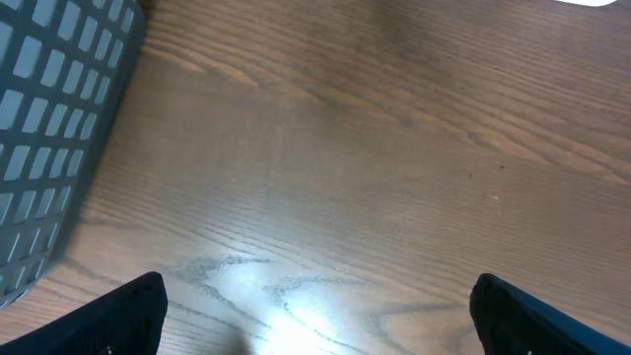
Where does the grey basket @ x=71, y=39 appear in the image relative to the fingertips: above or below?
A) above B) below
A
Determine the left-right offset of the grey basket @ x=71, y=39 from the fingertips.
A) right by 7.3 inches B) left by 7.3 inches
B
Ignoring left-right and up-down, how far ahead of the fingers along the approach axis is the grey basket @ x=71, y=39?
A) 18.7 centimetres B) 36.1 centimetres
A
